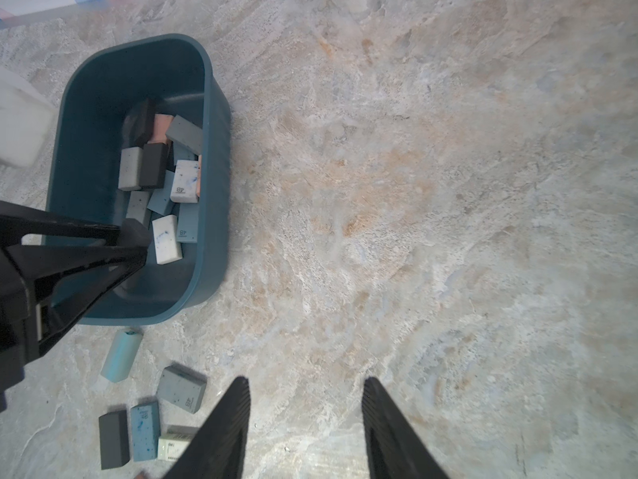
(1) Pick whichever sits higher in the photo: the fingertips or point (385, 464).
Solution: the fingertips
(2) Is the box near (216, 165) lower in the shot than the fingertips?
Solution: no
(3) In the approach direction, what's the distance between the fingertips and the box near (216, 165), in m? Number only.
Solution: 0.181
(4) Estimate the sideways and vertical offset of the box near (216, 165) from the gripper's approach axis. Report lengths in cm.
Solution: left by 8.4, then up by 3.5
